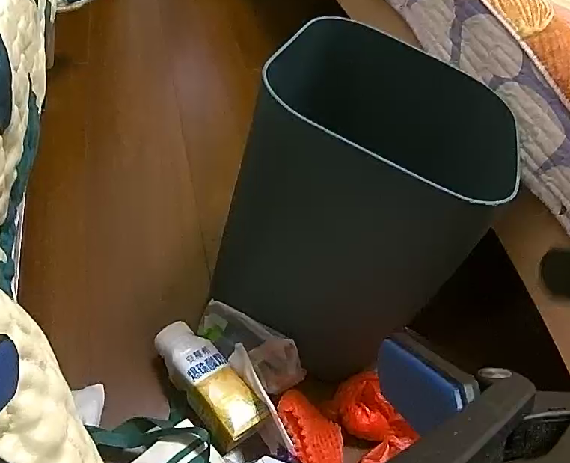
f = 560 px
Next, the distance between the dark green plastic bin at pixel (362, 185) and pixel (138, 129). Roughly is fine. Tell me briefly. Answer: About 49 cm apart.
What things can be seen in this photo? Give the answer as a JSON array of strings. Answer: ["dark bin", "bottle with white cap", "clear plastic packaging", "crumpled red material", "dark green strap", "cream quilted fabric", "patterned fabric on the right", "brown floor", "dark device with blue pad"]
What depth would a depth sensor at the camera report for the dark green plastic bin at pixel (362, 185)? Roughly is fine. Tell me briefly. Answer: Close to 40 cm.
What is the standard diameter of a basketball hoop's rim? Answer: 18 inches (about 46 cm)
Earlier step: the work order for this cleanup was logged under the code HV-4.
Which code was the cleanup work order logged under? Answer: The work order was logged under the code HV-4.
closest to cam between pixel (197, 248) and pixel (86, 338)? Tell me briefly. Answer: pixel (86, 338)
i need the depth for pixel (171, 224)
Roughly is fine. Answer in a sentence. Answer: It's 69 cm away.
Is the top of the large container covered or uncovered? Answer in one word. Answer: Uncovered
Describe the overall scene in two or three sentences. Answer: A tall, dark bin with rounded corners stands on a brown wood-look floor, with patterned quilted fabric on both sides. In front of it is a clutter of items, including a white-capped bottle with a yellow and blue label, clear plastic and crumpled red material. Part of a dark device with a blue pad shows at the lower right.
